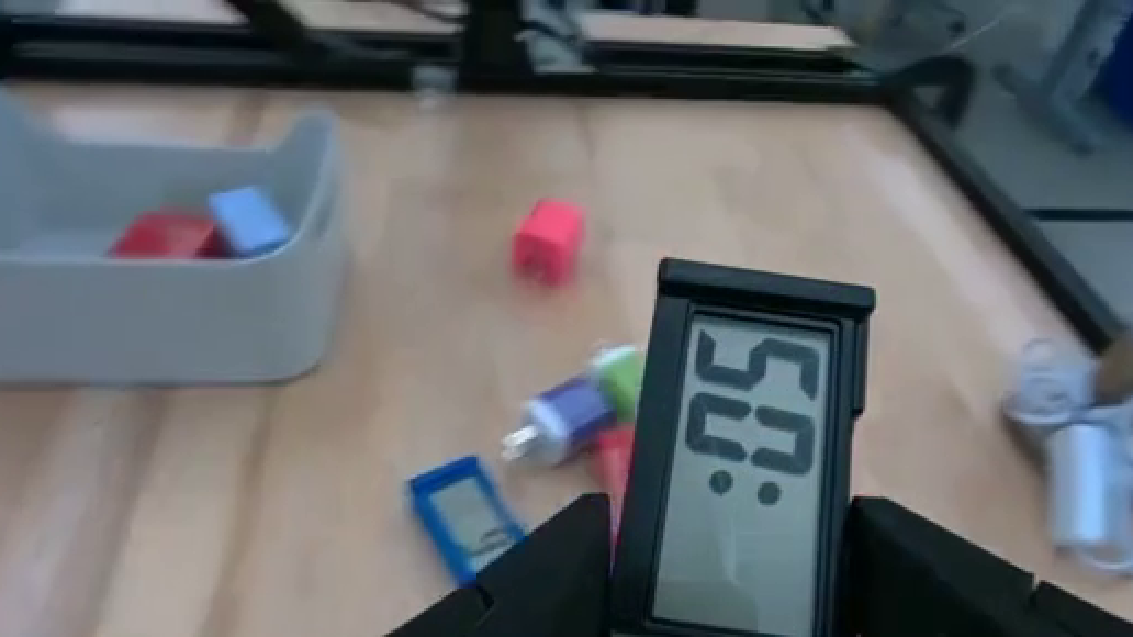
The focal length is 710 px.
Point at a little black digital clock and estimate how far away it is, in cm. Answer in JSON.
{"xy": [749, 475], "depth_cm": 10.3}
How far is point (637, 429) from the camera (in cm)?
10.6
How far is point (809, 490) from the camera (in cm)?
10.2
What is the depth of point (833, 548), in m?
0.10
